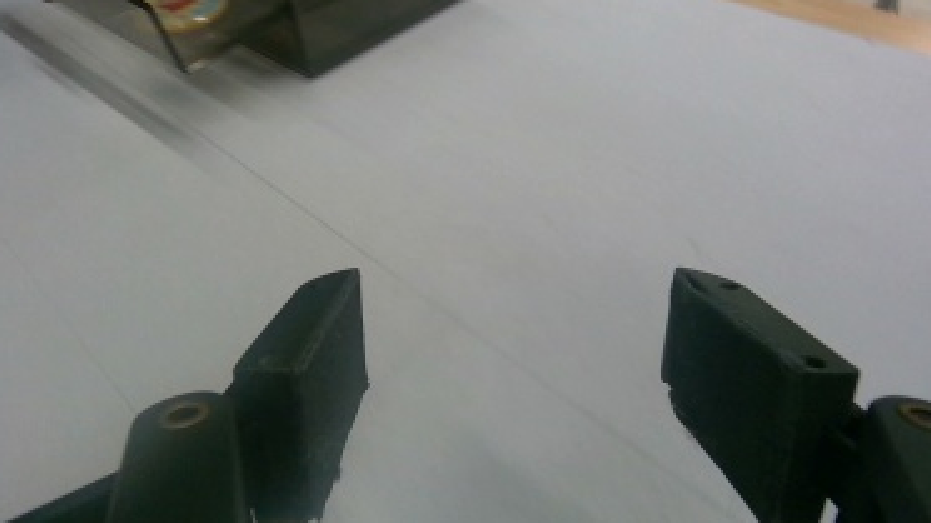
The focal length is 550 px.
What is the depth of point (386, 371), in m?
0.179
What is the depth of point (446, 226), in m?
0.220
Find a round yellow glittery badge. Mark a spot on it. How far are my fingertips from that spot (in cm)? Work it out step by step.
Where the fingertips would meet: at (510, 309), depth ≈ 11.2 cm
Round yellow glittery badge: at (188, 3), depth ≈ 23.1 cm
Ahead = object depth - fingertip depth = 23.1 - 11.2 = 11.9 cm
Right of the fingertips ≈ -12.8 cm
Down from the fingertips ≈ -12.4 cm
Distance = √(ahead² + right² + down²) = √(11.9² + (-12.8)² + (-12.4)²) = 21.4 cm
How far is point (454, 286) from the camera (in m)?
0.201
